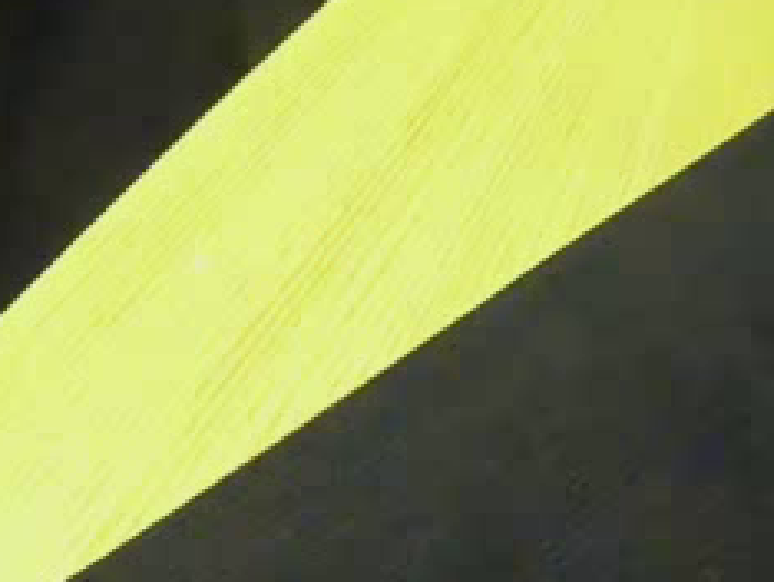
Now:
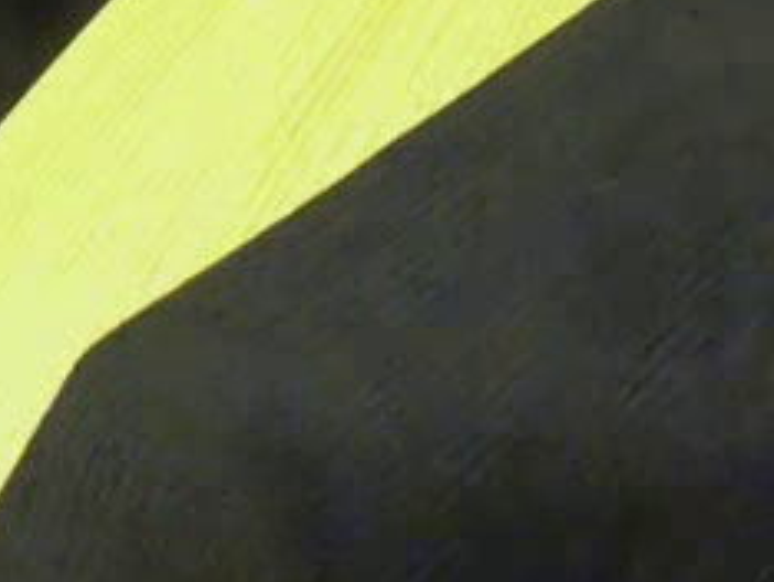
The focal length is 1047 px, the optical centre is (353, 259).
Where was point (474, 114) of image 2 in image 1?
[376, 387]
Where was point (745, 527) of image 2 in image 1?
out of view
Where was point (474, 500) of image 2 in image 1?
out of view
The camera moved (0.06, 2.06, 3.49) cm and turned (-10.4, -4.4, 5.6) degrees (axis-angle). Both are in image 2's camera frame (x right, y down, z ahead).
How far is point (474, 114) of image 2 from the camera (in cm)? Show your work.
In image 1: (376, 387)
Lens distortion: too large to triangulate
Depth by eye ≈ 20.3 cm
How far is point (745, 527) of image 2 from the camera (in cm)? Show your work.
In image 1: out of view, so can't triangulate
Depth by eye ≈ 14.5 cm
